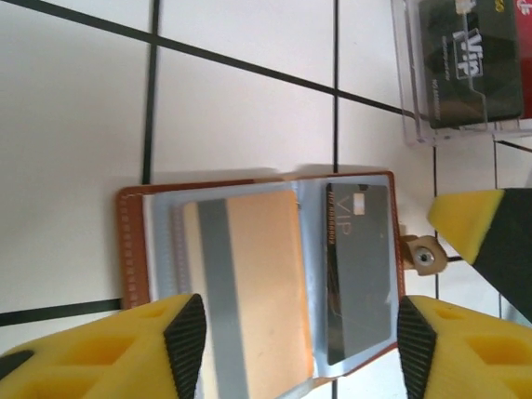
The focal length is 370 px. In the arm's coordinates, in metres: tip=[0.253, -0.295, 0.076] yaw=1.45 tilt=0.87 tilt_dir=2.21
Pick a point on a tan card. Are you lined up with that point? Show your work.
Tan card: at (256, 287)
Going straight down, the gripper lands at: (201, 280)
Offset right in the picture ≈ 0.025 m
Offset up in the picture ≈ -0.006 m
Picture right, in the arm's axes = (cos(yaw), sin(yaw)) = (cos(1.45), sin(1.45)) = (0.121, 0.993)
Picture up, in the arm's axes = (-sin(yaw), cos(yaw)) = (-0.993, 0.121)
Move = offset right · picture right + offset up · picture up = 0.025 · (0.121, 0.993) + (-0.006) · (-0.993, 0.121) = (0.009, 0.024) m
Target = tip + move = (0.253, -0.295) + (0.009, 0.024) = (0.262, -0.271) m
Length of the move = √(0.009² + 0.024²) = 0.026 m
Lined up (within 0.02 m)? 0.026 ≥ 0.02, so no
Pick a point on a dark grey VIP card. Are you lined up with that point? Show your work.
Dark grey VIP card: at (361, 264)
Going straight down, the gripper lands at: (201, 280)
Offset right in the picture ≈ 0.090 m
Offset up in the picture ≈ -0.002 m
Picture right, in the arm's axes = (cos(yaw), sin(yaw)) = (cos(1.45), sin(1.45)) = (0.121, 0.993)
Picture up, in the arm's axes = (-sin(yaw), cos(yaw)) = (-0.993, 0.121)
Move = offset right · picture right + offset up · picture up = 0.090 · (0.121, 0.993) + (-0.002) · (-0.993, 0.121) = (0.013, 0.089) m
Target = tip + move = (0.253, -0.295) + (0.013, 0.089) = (0.266, -0.206) m
Length of the move = √(0.013² + 0.089²) = 0.090 m
Lined up (within 0.02 m)? 0.090 ≥ 0.02, so no
